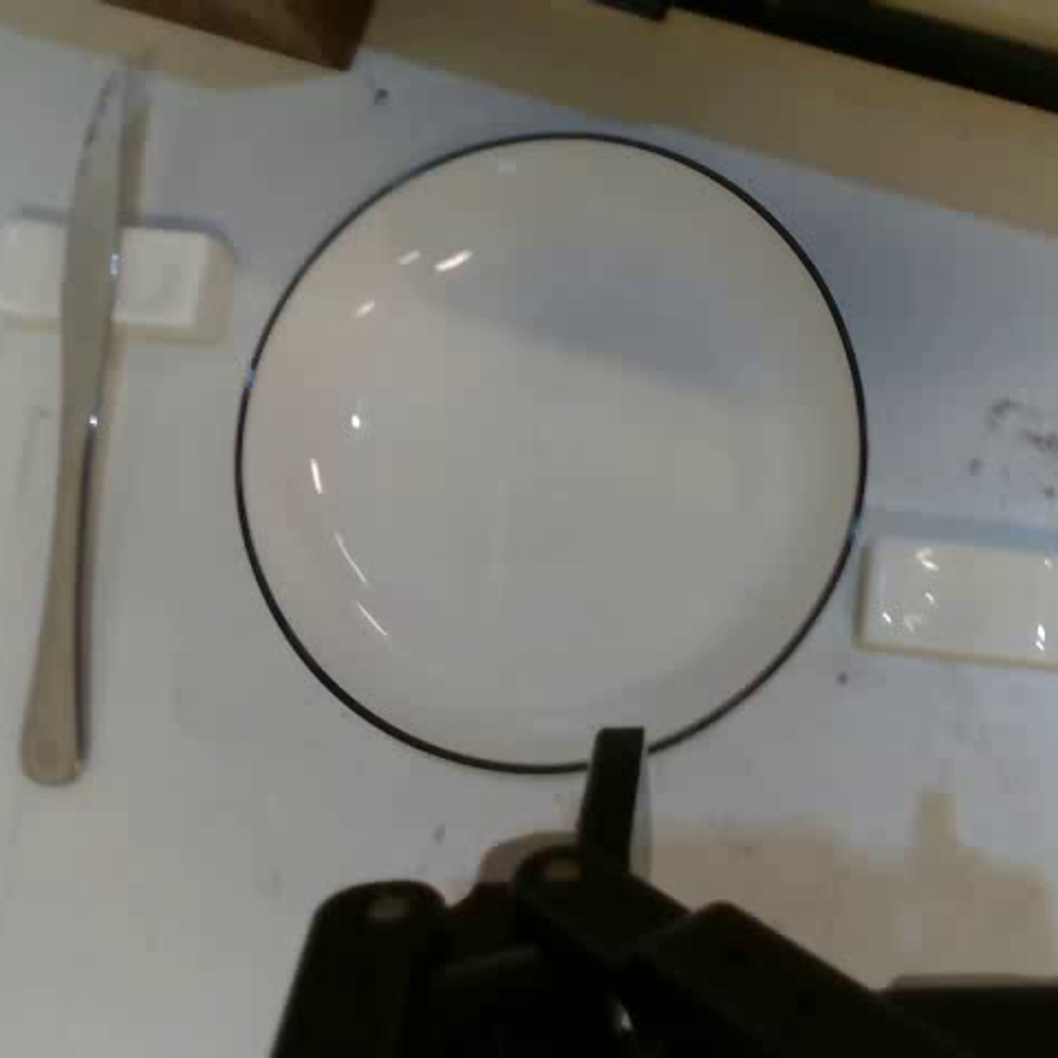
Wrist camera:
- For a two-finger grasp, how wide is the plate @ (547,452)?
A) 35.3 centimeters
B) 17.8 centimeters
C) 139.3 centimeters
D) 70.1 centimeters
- B
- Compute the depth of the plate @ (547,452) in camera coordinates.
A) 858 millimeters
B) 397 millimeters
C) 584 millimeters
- B
